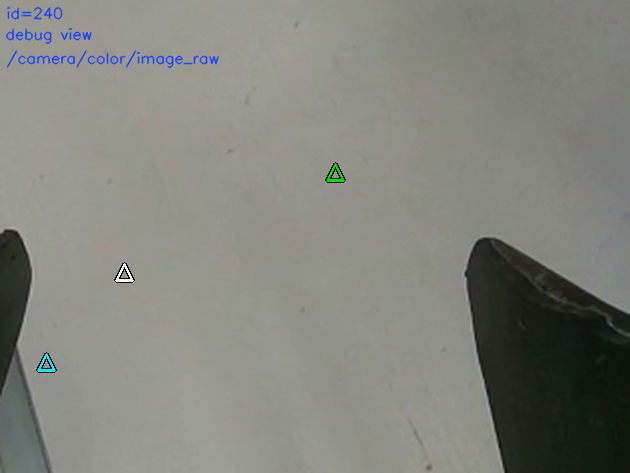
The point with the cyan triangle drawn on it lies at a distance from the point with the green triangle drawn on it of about 17.1 cm.
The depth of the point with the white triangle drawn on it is 39.0 cm.
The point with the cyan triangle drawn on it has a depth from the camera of 37.4 cm.
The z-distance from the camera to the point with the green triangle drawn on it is 40.6 cm.
